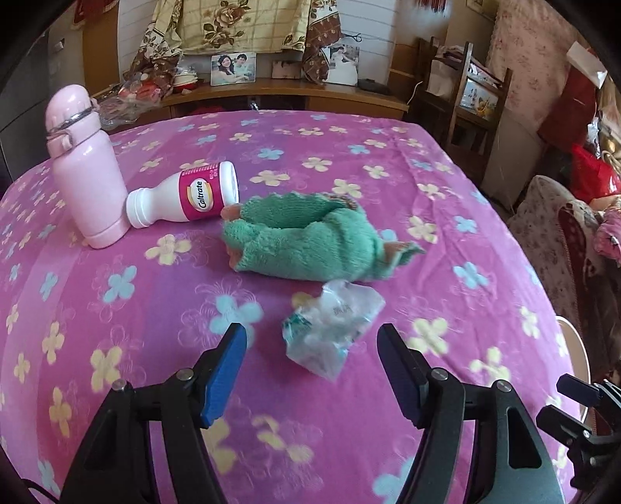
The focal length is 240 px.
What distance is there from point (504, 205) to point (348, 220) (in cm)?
161.4

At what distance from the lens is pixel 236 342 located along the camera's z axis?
0.103 meters

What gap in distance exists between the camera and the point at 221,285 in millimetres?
167

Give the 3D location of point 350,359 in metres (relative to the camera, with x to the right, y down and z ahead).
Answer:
(0.026, 0.059, 0.142)

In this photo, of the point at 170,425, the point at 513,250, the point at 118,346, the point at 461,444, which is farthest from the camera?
the point at 513,250

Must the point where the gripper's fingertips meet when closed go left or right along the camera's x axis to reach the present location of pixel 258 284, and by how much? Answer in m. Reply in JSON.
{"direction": "left", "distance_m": 0.037}

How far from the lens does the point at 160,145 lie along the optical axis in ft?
1.077

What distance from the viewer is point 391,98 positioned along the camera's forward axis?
1043 mm

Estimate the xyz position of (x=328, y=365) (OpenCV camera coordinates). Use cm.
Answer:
(1.0, 5.2, 11.8)

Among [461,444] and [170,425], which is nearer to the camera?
[170,425]

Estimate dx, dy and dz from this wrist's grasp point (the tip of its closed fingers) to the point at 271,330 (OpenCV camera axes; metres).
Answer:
(-0.024, 0.007, 0.019)

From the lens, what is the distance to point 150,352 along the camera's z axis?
12.7cm

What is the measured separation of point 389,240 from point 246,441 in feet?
0.650

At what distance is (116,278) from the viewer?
0.516 feet

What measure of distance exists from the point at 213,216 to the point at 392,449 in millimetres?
237

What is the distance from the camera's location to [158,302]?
0.151 meters

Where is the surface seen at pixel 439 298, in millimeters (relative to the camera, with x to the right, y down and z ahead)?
(109, 27, 178)

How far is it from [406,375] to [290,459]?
0.278 feet

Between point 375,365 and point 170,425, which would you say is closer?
point 170,425

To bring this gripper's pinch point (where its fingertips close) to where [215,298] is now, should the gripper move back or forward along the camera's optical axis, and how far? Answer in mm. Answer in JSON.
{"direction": "forward", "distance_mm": 29}

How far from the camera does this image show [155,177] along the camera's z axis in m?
0.257

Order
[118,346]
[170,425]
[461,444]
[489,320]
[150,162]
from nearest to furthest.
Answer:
[170,425] < [461,444] < [118,346] < [489,320] < [150,162]

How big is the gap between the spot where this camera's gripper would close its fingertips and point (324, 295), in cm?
2.6

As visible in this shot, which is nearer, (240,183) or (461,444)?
(461,444)

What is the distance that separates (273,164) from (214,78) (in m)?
1.169

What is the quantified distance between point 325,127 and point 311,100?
31.45 inches

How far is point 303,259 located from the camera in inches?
5.91
